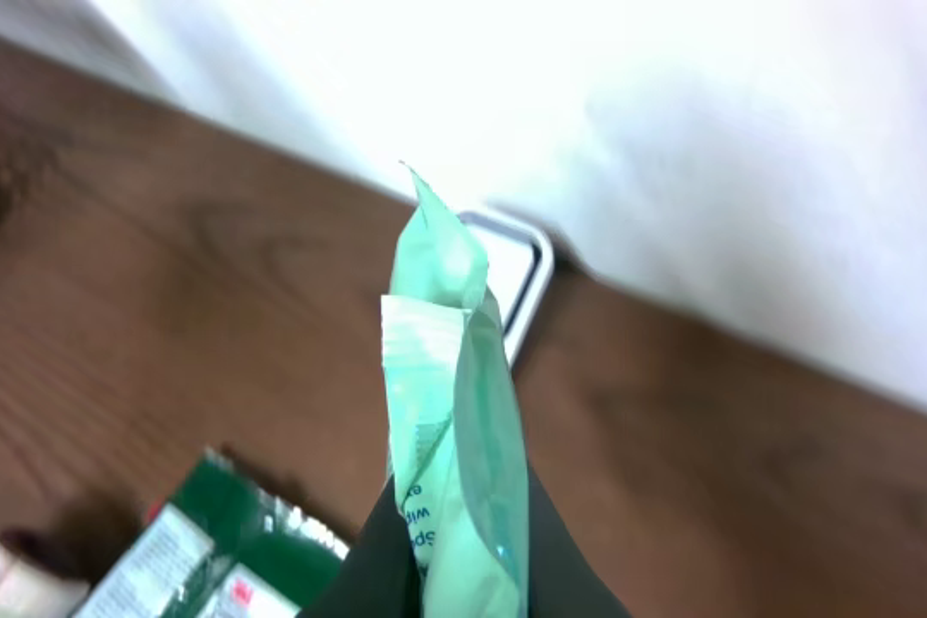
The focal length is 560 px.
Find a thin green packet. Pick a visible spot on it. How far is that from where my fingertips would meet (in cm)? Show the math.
Where the fingertips would meet: pixel (453, 510), depth ≈ 9.5 cm
Thin green packet: pixel (457, 466), depth ≈ 7.1 cm
Forward = object depth − fingertip depth = 7.1 − 9.5 = -2.4 cm
Right of the fingertips ≈ 0.1 cm
Down from the fingertips ≈ -1.5 cm
Straight-line distance = √(forward² + right² + down²) = √((-2.4)² + 0.1² + (-1.5)²) = 2.8 cm
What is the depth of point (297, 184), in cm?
53.5
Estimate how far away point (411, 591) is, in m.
0.06
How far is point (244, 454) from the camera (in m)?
0.41
